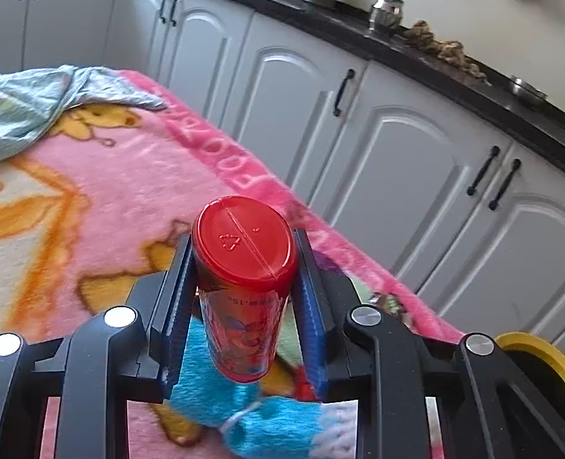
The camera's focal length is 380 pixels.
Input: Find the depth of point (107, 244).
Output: 0.326 m
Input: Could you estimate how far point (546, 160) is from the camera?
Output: 0.662 m
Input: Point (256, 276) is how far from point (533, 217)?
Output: 0.843 m
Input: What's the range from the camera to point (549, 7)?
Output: 0.886 m
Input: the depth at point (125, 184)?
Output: 0.399 m
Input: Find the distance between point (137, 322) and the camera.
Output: 0.078 m
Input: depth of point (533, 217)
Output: 0.719 m
